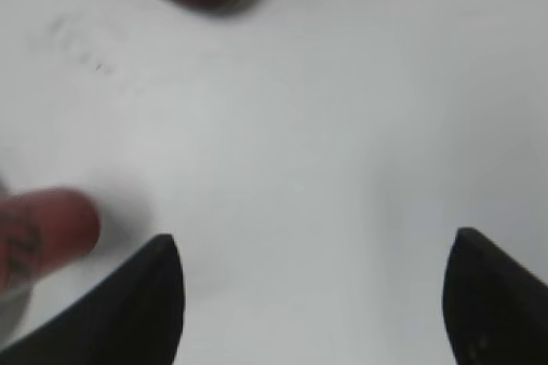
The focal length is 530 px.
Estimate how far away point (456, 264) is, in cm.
11.6
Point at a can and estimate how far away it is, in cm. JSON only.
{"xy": [27, 239], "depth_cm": 28.8}
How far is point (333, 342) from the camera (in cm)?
37.7
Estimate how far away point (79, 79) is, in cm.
35.9
